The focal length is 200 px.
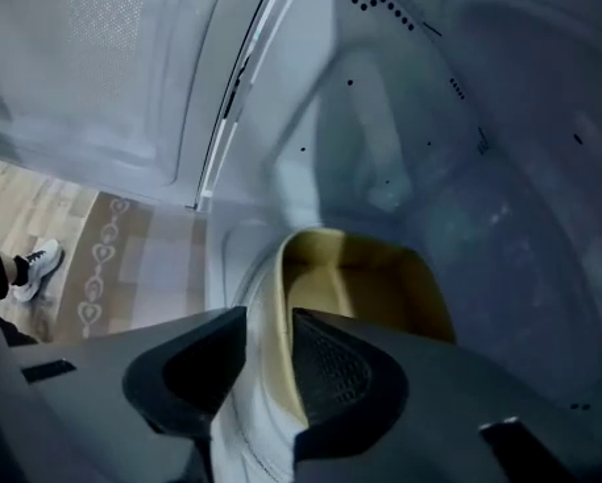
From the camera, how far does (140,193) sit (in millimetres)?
144

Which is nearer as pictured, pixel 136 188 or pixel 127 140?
pixel 127 140

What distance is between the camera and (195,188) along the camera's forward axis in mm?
150

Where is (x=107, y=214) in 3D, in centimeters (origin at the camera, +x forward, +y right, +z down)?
(13.0, -17.3, -1.8)

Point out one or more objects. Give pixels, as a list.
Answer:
- microwave door (82, 31)

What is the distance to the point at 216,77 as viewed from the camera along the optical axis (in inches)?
3.06

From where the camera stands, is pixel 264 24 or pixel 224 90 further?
pixel 224 90

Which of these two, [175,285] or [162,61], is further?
[175,285]

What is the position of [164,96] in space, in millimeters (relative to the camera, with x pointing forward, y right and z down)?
(80, -79, -82)

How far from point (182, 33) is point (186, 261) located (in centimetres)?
16.3

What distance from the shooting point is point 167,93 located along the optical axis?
7.9 cm

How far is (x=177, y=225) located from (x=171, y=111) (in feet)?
0.35

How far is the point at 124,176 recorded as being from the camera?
0.406ft

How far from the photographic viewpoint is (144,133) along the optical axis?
3.84 inches

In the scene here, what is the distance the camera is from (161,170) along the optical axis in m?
0.13

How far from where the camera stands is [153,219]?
15.4 cm

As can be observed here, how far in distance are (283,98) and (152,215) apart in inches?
6.11
